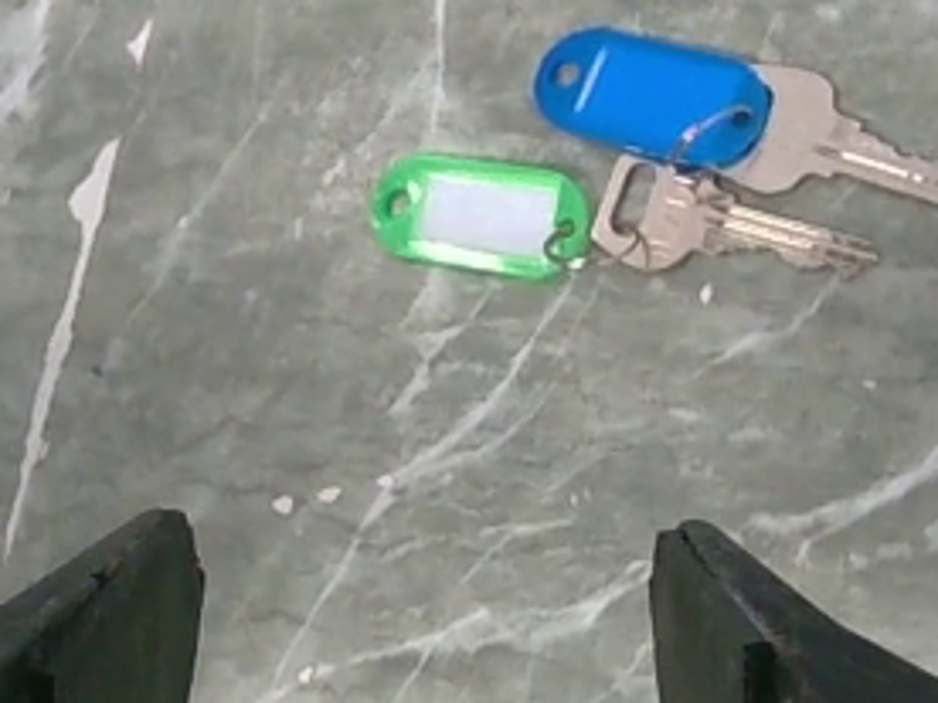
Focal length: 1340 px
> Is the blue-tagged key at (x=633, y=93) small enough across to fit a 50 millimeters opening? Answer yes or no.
yes
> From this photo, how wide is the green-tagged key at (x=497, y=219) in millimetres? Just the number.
23
